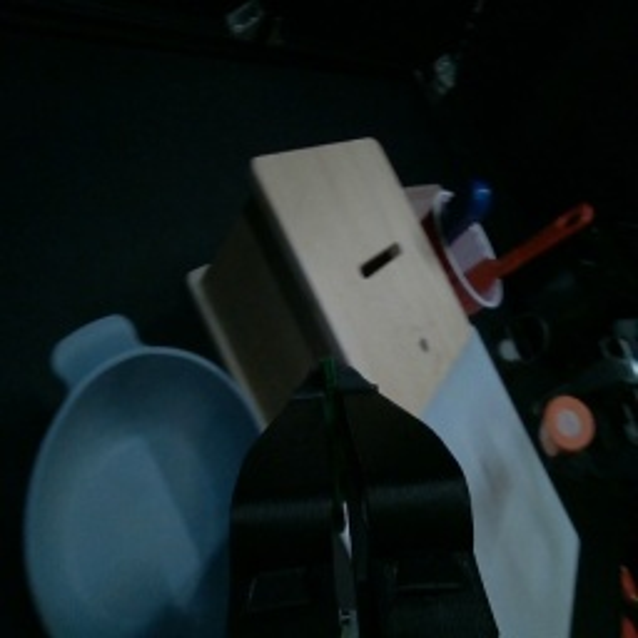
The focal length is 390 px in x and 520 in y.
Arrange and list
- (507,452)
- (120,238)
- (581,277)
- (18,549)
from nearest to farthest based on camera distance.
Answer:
(18,549) → (120,238) → (507,452) → (581,277)

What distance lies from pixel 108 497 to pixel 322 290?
14.5 centimetres

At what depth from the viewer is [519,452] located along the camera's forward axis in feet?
1.668

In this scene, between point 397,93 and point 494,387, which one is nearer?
point 494,387

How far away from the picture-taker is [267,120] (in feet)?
1.386

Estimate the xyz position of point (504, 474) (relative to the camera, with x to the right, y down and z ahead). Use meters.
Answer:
(0.222, 0.138, 0.467)

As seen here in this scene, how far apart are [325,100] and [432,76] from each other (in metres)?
0.413

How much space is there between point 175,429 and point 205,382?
0.114 feet

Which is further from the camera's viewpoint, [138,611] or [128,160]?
[128,160]

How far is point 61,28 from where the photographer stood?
0.298 metres

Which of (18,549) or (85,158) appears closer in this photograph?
(18,549)

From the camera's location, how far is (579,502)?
572mm

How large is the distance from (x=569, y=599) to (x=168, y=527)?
0.482 metres

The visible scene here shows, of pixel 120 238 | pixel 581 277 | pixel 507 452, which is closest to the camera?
pixel 120 238

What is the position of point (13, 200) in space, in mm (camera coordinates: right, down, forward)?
(-190, -56, 239)

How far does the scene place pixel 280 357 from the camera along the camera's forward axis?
0.829 feet

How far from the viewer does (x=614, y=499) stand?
65.8 centimetres

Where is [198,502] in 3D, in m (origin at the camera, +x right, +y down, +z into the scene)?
(-0.074, 0.082, 0.236)

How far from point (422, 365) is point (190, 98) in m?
0.281

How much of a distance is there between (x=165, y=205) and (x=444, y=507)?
292mm

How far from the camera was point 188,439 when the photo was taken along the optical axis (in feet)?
0.775

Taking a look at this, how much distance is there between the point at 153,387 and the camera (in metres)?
0.213

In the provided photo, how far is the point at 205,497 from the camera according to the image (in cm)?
23.8
